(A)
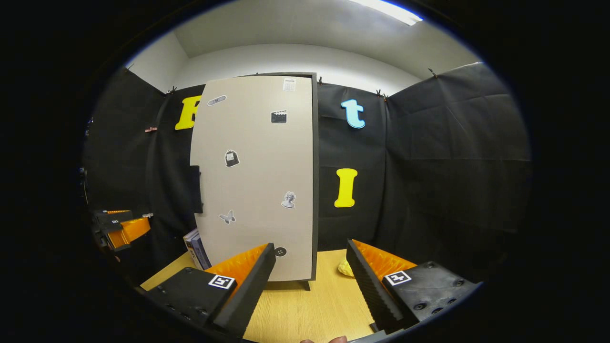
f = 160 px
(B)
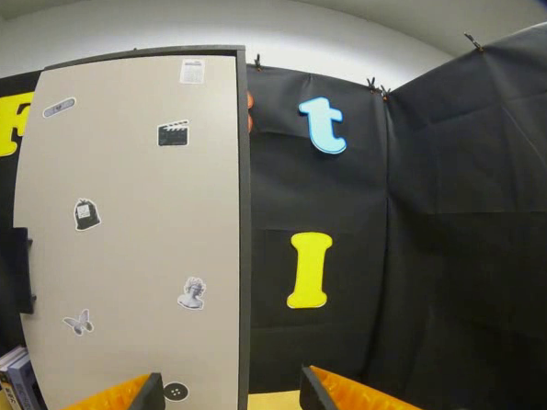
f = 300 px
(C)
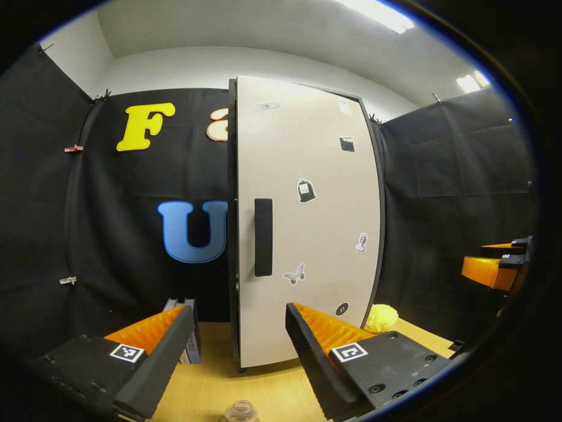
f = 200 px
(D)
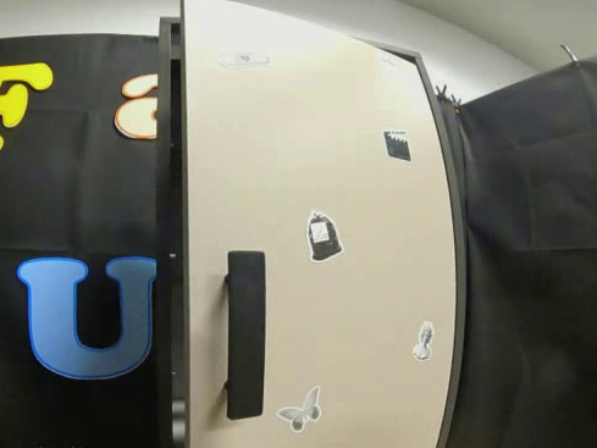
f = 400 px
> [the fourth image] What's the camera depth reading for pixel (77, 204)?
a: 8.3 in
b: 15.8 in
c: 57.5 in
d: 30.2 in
d
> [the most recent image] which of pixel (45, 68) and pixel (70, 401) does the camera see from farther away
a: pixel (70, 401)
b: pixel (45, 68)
b
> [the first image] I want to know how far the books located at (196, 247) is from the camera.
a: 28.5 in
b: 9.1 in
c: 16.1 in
c
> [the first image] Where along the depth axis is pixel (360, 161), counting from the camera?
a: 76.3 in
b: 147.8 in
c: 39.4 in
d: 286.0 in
c
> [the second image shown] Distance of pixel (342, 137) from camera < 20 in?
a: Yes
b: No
b
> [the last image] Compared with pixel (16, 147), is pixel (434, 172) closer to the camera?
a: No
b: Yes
b
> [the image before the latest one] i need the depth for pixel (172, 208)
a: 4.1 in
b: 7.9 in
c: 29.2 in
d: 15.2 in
c
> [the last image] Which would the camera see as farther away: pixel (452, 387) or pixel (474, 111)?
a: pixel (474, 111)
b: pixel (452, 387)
a
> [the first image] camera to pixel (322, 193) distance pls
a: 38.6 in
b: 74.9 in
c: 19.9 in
a
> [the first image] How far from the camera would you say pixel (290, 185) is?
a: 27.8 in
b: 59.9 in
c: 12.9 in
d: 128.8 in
c
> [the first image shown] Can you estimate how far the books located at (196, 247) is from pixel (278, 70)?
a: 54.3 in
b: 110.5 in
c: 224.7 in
a
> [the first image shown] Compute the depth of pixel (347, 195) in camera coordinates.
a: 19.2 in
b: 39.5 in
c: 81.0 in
b
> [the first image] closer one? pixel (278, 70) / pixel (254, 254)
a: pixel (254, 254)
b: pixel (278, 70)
a
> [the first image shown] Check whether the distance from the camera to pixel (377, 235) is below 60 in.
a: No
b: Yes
b
